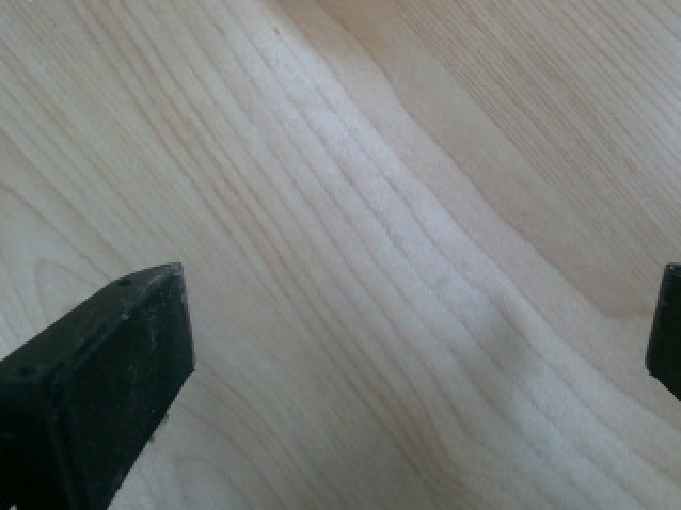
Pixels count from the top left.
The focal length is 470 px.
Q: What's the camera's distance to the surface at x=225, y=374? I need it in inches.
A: 5.1 in
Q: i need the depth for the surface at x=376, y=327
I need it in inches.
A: 5.1 in
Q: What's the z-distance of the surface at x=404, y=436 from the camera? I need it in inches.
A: 4.9 in
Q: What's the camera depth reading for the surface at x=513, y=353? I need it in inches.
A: 5.0 in
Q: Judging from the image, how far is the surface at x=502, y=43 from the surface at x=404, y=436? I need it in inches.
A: 4.9 in
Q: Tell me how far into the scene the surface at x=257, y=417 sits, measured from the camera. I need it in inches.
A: 5.0 in
